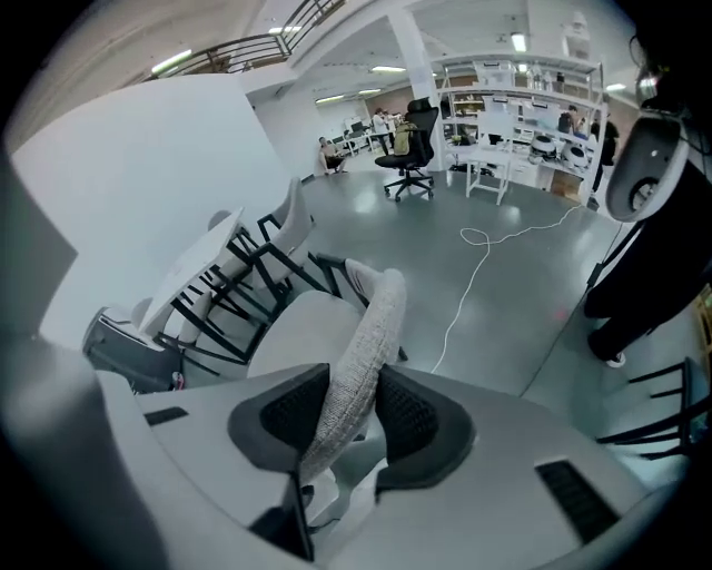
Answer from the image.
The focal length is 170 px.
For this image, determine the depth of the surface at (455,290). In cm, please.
94.2 cm
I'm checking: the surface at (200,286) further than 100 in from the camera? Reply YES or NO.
NO
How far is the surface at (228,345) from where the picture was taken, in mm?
946 mm
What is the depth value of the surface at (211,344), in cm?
132.0 cm
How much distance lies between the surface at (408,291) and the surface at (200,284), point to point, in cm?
194.8 cm
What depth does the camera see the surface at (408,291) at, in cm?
105.4 cm
